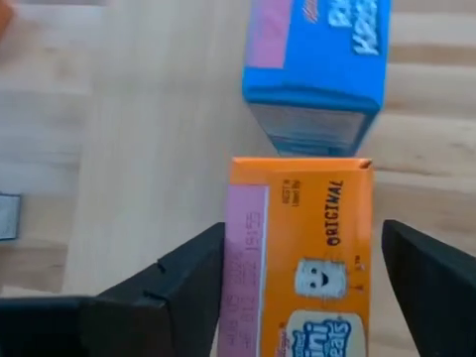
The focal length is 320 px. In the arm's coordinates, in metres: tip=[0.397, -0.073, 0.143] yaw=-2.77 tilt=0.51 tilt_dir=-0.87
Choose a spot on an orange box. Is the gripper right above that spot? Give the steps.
Orange box: pixel (298, 259)
Going straight down, the gripper lands at: (310, 233)
Error right in the image ≈ -0.002 m
Error up in the image ≈ -0.006 m
Image right, in the arm's axes = (cos(yaw), sin(yaw)) = (cos(-2.77), sin(-2.77)) = (-0.932, -0.363)
Image up, in the arm's axes = (-sin(yaw), cos(yaw)) = (0.363, -0.932)
Move = error right × image right + error up × image up = -0.002 × (-0.932, -0.363) + (-0.006) × (0.363, -0.932) = (0.000, 0.006) m
Target = tip + move = (0.397, -0.073) + (0.000, 0.006) = (0.397, -0.067) m
Length of the move = √(0.000² + 0.006²) = 0.006 m
Lined up (within 0.02 m)? 0.006 < 0.02, so yes
